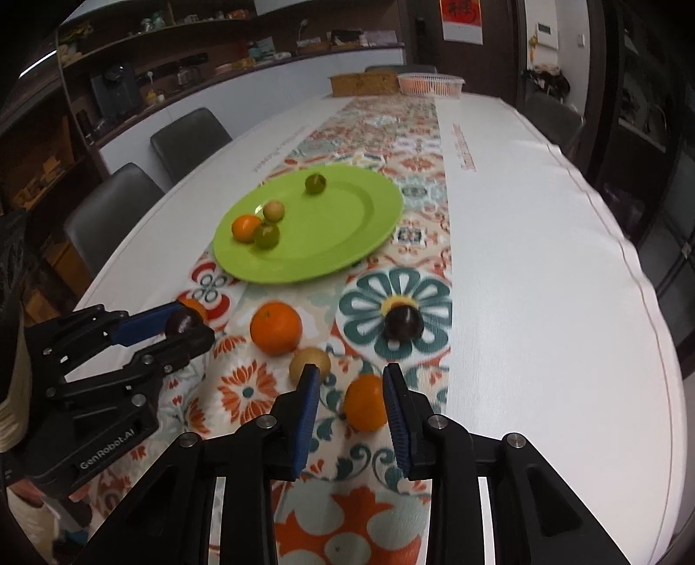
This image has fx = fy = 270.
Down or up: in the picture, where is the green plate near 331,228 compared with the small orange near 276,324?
Up.
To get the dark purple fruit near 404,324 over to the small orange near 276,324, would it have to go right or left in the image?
Left.
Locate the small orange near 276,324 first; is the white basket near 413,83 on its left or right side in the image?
Right.
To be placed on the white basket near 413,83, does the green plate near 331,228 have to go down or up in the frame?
Up.
